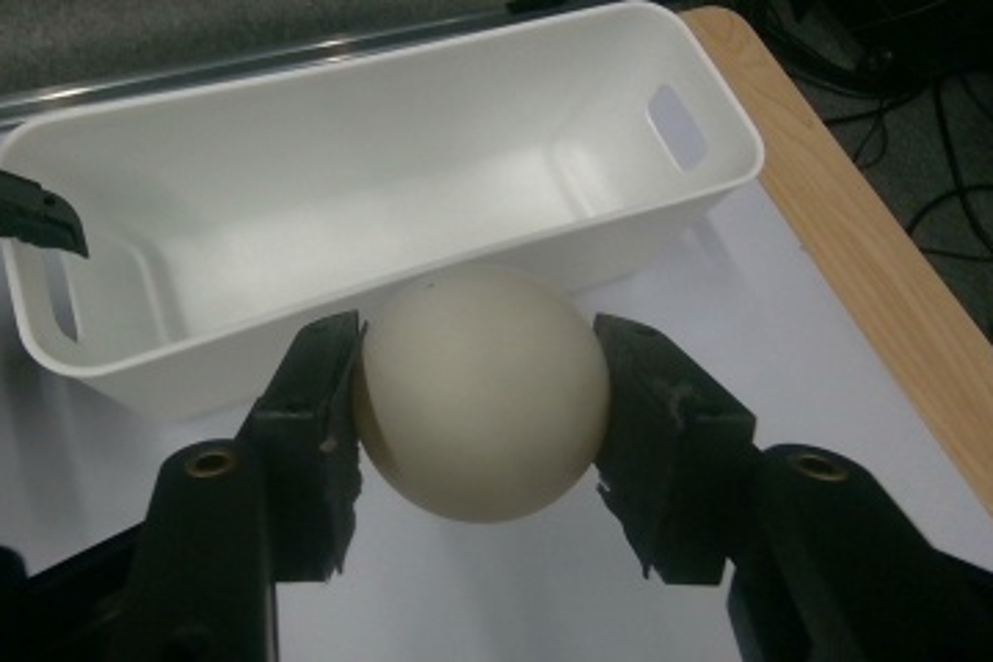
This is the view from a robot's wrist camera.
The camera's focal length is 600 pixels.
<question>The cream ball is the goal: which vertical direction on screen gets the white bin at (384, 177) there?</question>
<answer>down</answer>
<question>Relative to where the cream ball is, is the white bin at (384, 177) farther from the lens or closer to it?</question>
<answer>farther</answer>
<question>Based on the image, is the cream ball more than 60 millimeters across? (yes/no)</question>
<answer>no</answer>
